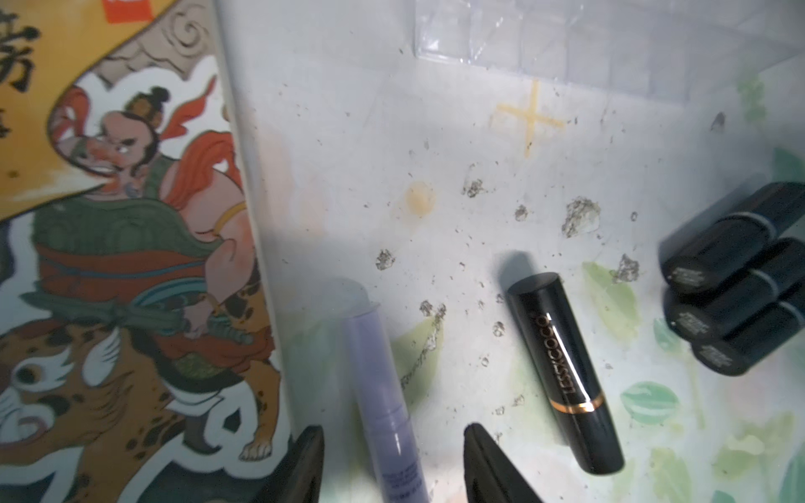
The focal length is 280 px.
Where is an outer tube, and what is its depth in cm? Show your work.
Position in the image: (543, 313)
Endpoints: (543, 385), (592, 366)
Size in pixels = sqrt((592 - 543)^2 + (385 - 366)^2) = 53 px
True size: about 2.0 cm
Depth = focal length * true size / size in pixels = 280 * 2.0 / 53 = 10.6 cm
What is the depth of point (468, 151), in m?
0.119
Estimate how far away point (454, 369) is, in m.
0.118
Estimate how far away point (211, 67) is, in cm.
9.0
